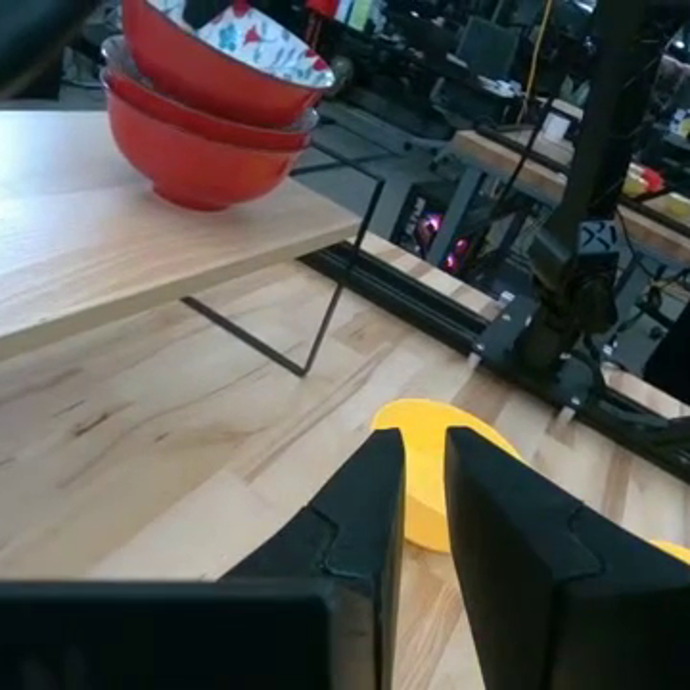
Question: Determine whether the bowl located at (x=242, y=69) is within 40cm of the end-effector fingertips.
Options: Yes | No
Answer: Yes

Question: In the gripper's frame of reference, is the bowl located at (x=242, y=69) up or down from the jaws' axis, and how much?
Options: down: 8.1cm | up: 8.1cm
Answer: up: 8.1cm

